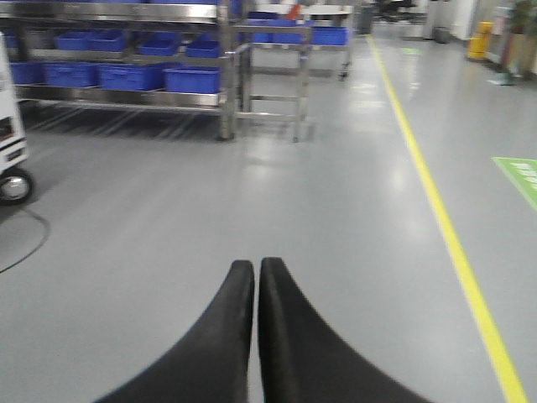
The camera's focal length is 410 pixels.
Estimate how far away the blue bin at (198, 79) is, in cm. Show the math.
Actual span ≈ 36.9 cm
Endpoints: (164, 79), (219, 79)
Span in pixels = 219 - 164 = 55 px
Distance = focal length × actual span / span in pixels = 410 × 36.9 / 55 = 275.1 cm
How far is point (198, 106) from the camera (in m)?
2.86
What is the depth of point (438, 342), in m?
1.31
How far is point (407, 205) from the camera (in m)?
2.14
